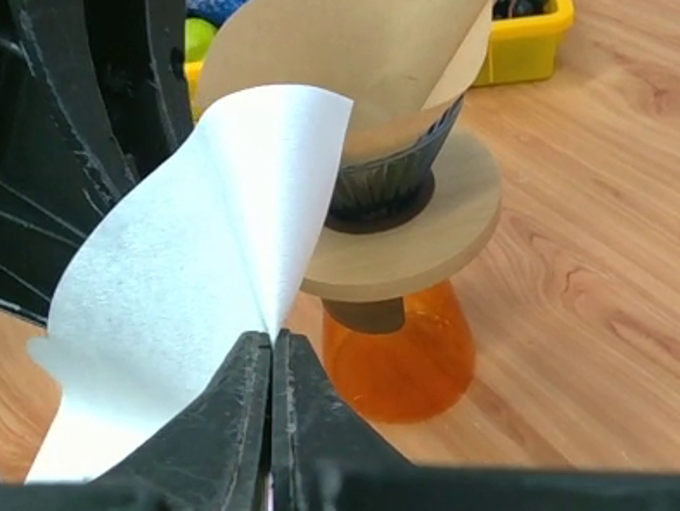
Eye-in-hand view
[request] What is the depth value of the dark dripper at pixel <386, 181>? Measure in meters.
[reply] 0.315 m
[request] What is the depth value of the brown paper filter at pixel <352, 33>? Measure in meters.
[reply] 0.323 m
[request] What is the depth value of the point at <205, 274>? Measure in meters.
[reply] 0.152 m
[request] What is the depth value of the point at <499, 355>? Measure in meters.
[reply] 0.447 m
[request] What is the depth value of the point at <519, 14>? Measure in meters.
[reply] 0.611 m
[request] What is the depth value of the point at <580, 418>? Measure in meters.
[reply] 0.411 m
